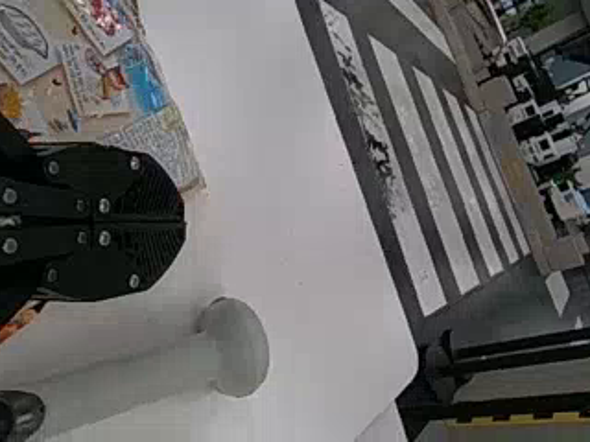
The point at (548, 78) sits 841.1 cm from the camera.
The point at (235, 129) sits 43.5 cm from the camera.
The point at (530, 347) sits 222.9 cm from the camera.
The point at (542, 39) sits 1241.7 cm from the camera.
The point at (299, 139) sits 52.3 cm from the camera.
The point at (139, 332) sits 28.2 cm from the camera.
